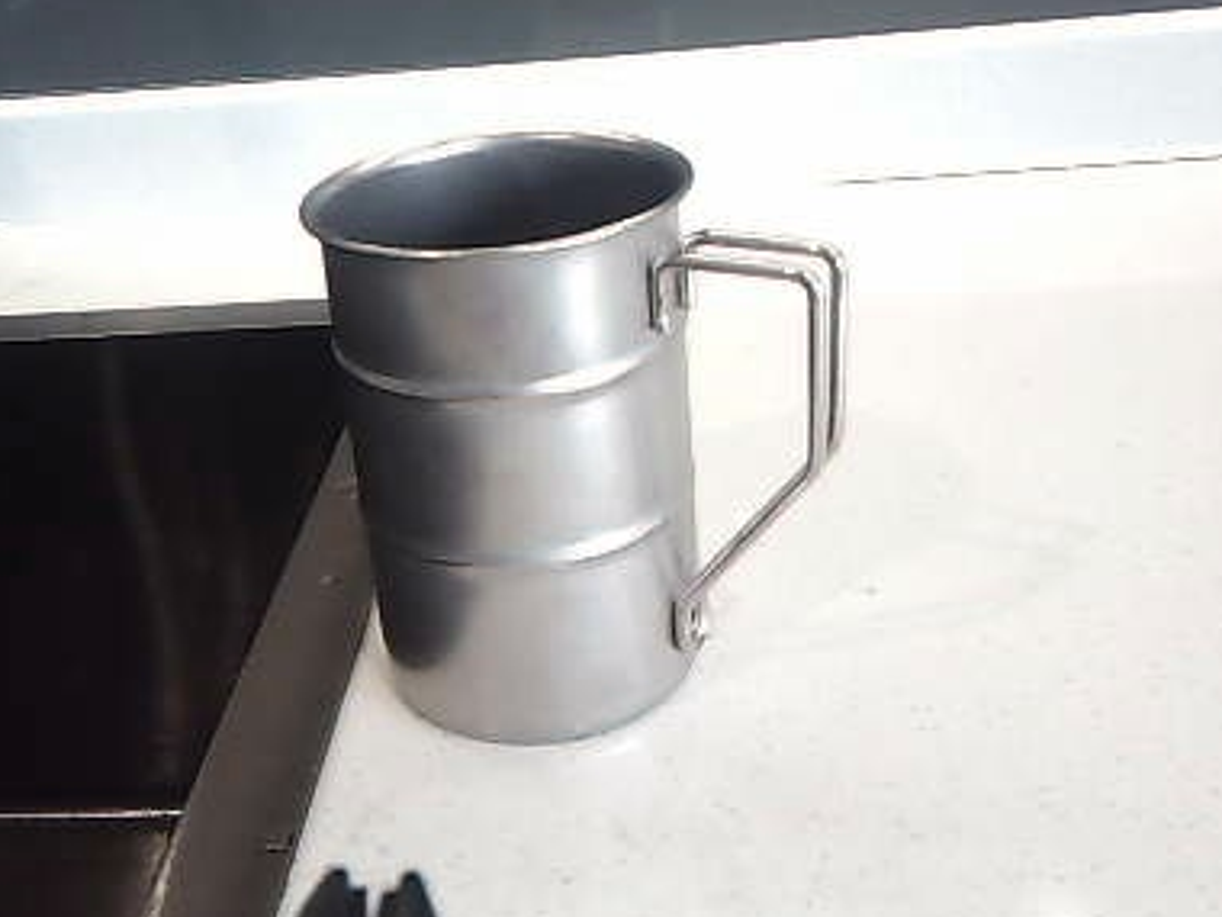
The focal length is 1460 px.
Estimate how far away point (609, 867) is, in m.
0.261
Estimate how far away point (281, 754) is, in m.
0.296
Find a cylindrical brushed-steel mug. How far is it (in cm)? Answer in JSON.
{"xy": [509, 271], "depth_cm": 24.7}
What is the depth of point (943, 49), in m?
0.578
